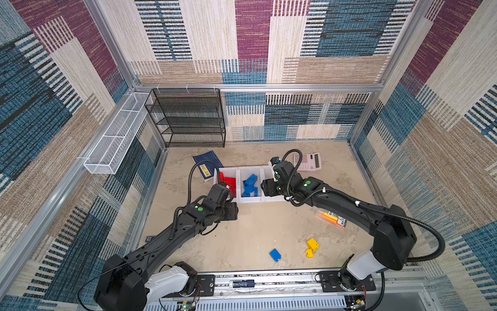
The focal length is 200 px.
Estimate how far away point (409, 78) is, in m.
0.805
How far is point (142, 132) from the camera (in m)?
1.042
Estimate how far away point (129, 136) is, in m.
0.731
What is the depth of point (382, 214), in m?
0.461
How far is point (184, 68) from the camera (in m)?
0.891
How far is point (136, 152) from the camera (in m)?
0.978
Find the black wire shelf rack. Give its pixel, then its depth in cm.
(184, 117), 111.4 cm
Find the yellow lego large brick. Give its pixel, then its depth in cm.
(314, 245), 81.5 cm
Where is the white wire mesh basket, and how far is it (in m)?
(105, 158), 0.710 m
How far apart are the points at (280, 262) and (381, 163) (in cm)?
70.6
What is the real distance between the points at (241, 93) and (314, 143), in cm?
54.9
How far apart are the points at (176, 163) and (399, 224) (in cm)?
103.6
